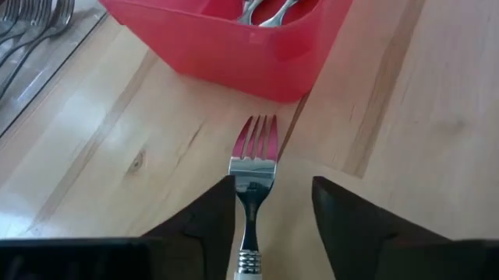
Prompt: If the arm must approach the thin utensil at <274, 20> from the side without crossing over the silver fork at <59, 12> in the image, should it come from the right or left?
Response: right

Prompt: In a per-half count of items, which half's total, right or left, does the silver fork at <59, 12> add to?
Response: left

